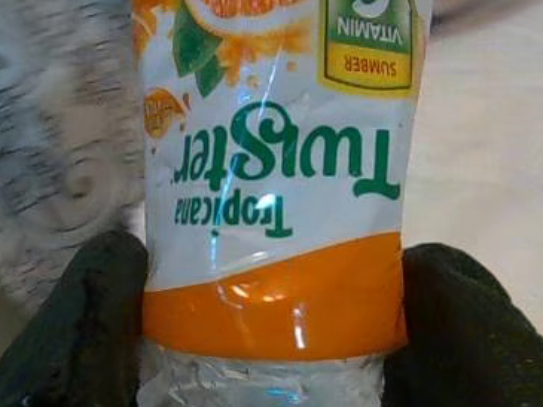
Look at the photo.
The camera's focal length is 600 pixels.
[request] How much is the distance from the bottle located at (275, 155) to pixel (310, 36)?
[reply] Straight line: 0.6 in.
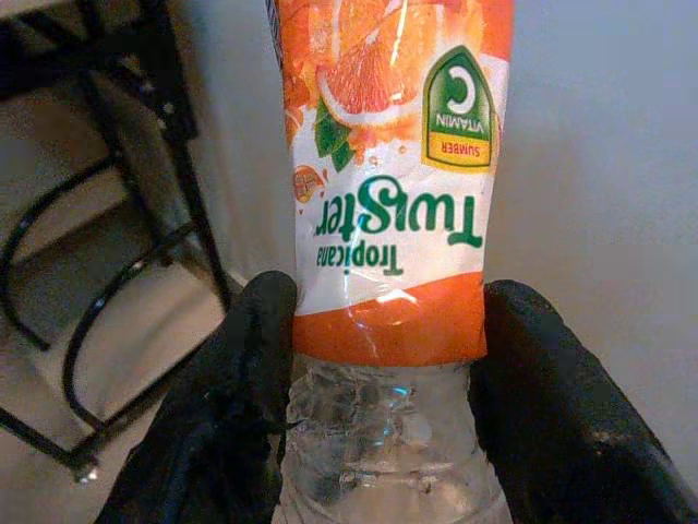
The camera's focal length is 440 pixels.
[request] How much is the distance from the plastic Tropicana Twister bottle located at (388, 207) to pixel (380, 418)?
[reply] Straight line: 1.5 in.
